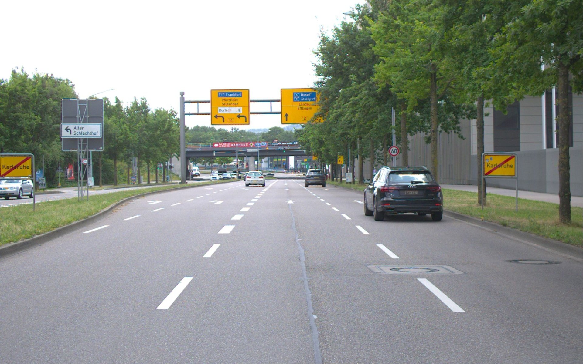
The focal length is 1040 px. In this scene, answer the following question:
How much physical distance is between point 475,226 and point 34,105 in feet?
181

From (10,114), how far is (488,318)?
67352 mm

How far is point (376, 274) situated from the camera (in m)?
13.9

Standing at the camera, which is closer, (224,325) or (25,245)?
(224,325)

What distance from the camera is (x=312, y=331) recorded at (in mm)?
9303

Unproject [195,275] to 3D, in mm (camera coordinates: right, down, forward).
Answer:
(-1237, 1261, 13632)

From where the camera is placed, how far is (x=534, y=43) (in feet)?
76.4

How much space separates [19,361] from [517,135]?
66589mm

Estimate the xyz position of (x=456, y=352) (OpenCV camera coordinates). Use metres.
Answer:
(1.33, 1.39, 8.30)

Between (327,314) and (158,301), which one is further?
(158,301)

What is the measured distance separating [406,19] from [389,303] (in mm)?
32321

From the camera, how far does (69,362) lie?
25.4 feet

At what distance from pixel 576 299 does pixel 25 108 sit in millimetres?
66301

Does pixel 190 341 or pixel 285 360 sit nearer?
pixel 285 360

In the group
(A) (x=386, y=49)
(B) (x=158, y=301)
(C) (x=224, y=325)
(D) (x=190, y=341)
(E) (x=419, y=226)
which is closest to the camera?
(D) (x=190, y=341)

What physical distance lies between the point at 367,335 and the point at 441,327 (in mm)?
889

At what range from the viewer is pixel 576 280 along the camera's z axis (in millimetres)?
13367

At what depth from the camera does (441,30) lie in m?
34.5

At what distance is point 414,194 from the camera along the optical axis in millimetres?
25791

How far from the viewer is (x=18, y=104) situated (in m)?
73.6

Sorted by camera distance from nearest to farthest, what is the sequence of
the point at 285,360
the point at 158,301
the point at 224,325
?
the point at 285,360 < the point at 224,325 < the point at 158,301

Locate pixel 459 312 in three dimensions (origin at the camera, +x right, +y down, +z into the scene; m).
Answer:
(1.71, 1.34, 10.47)

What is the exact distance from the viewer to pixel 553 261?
52.2ft
